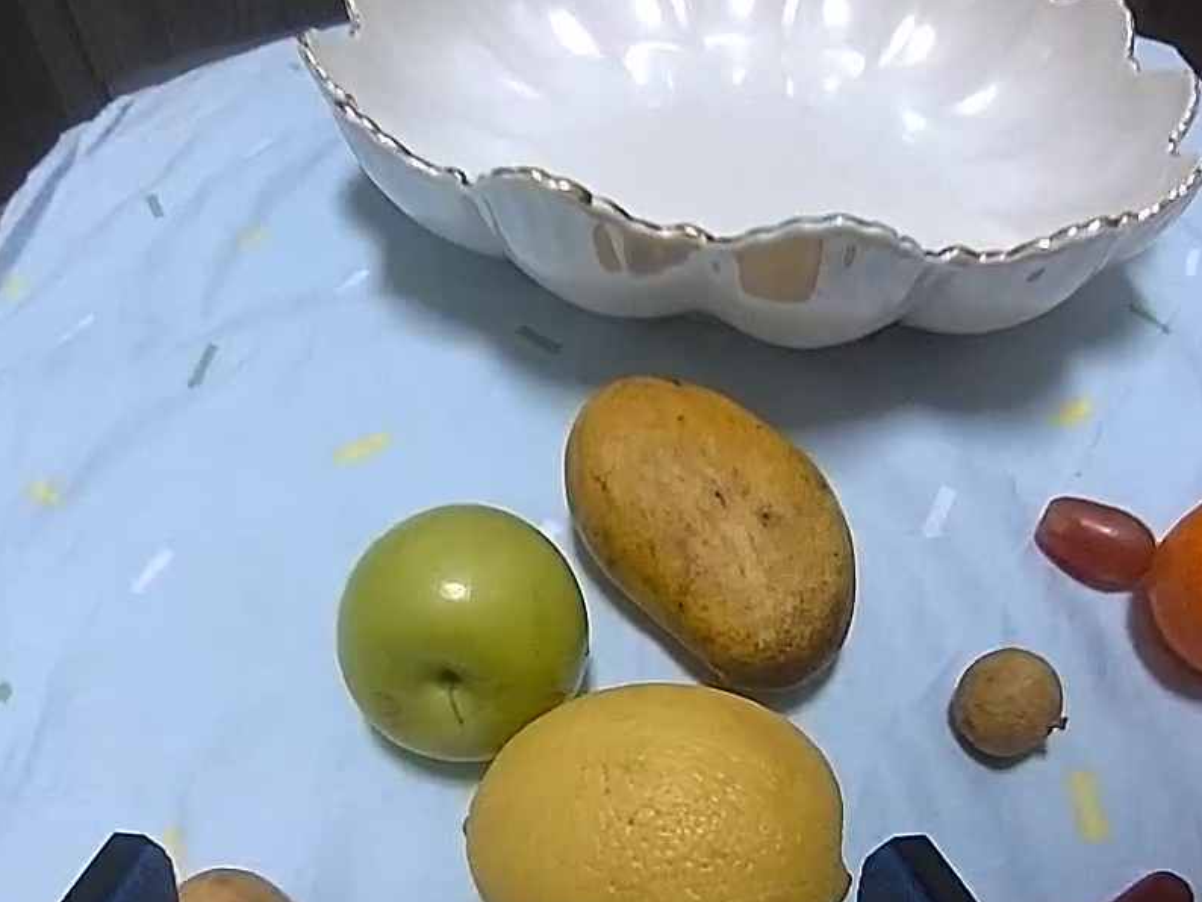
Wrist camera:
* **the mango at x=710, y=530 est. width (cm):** 4.7
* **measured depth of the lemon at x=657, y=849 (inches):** 4.9
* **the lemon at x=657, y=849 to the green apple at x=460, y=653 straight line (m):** 0.051
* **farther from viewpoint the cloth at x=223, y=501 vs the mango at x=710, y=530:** cloth
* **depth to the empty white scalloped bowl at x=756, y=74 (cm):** 31.7
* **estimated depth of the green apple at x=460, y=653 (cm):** 15.9
